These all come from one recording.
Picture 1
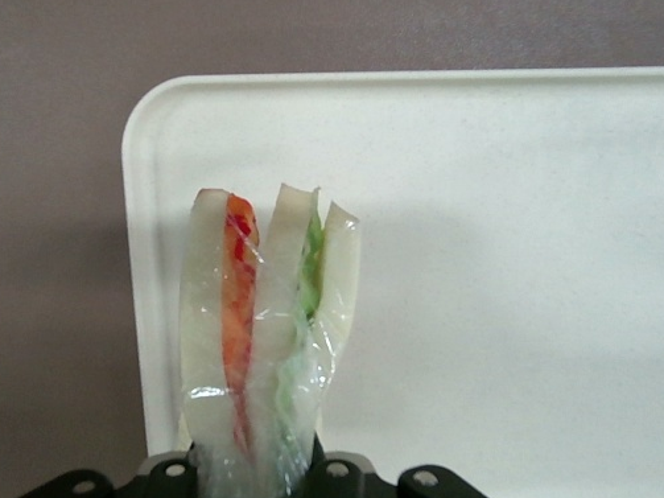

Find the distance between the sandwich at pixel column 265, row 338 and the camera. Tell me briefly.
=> Estimated at 143 mm.
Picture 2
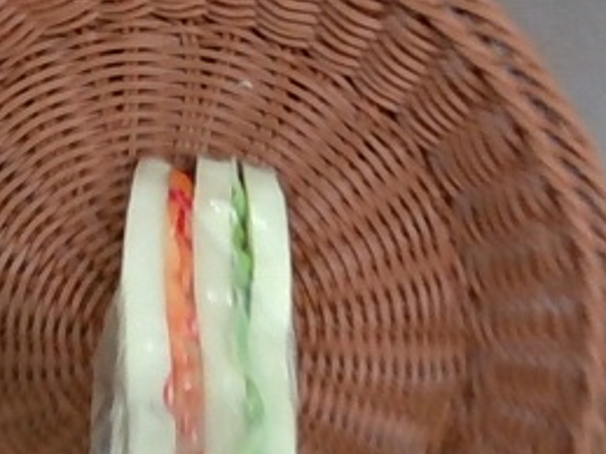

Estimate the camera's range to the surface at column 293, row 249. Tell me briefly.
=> The surface at column 293, row 249 sits about 308 mm away.
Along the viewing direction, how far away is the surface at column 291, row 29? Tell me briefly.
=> I'd say 301 mm.
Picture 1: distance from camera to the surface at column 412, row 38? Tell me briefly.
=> 222 mm or so.
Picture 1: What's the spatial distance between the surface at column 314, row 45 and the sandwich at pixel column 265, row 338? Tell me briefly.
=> 140 mm or so.
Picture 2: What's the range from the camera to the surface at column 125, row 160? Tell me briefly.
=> 305 mm or so.
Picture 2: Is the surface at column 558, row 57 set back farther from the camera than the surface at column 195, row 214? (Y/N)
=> Y
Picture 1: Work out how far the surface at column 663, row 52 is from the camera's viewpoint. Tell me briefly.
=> The depth is 218 mm.
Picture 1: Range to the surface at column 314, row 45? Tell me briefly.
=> It's about 224 mm away.
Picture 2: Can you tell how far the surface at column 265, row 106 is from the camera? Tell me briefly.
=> It's about 308 mm away.
